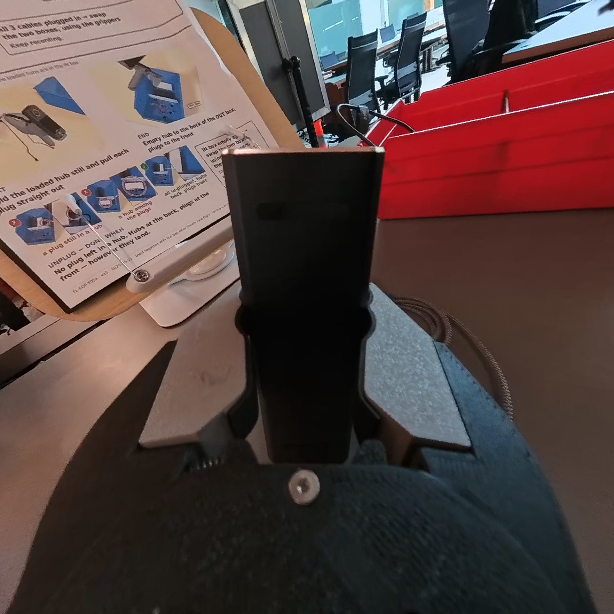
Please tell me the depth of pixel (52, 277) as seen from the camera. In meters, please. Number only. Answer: 0.22
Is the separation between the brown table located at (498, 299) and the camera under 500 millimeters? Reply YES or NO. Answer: YES
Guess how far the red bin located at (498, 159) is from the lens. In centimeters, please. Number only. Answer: 25
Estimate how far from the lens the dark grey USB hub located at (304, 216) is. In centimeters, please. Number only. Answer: 8
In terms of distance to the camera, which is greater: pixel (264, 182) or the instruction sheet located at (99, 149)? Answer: instruction sheet located at (99, 149)
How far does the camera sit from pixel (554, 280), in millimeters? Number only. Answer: 214
